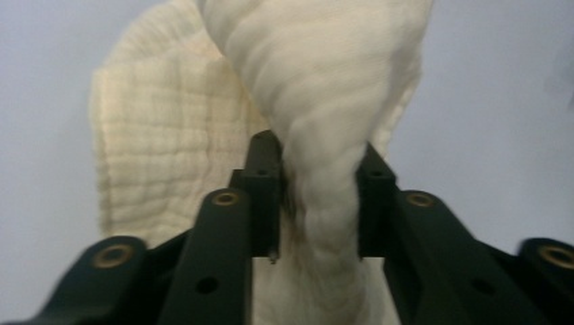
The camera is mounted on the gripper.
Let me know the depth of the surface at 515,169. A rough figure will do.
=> About 15cm
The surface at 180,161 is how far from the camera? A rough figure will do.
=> About 12cm
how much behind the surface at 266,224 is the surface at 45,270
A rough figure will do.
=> About 4cm
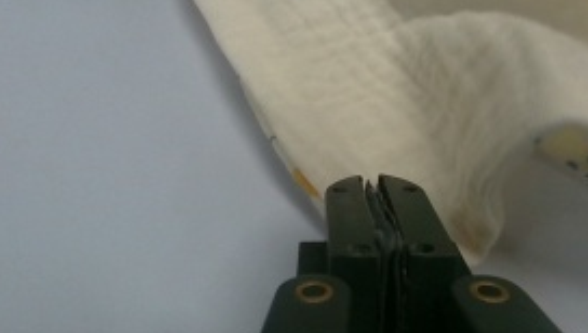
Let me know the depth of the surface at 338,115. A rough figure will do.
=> About 13cm
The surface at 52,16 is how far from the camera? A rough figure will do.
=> About 17cm
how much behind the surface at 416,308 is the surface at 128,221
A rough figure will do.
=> About 5cm
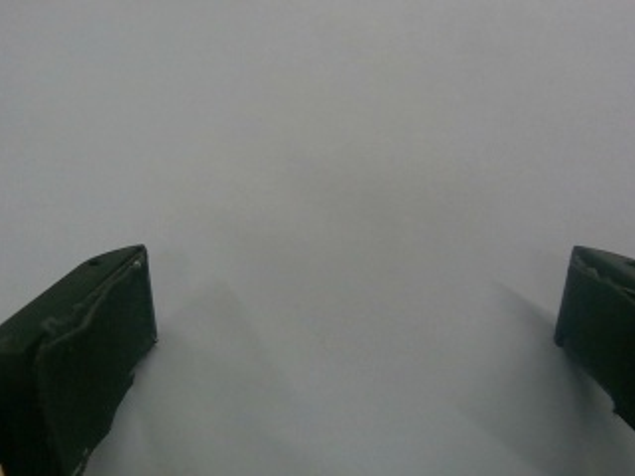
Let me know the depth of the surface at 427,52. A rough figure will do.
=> About 17cm
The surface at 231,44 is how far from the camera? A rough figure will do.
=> About 17cm
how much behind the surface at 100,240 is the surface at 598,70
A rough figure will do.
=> About 4cm
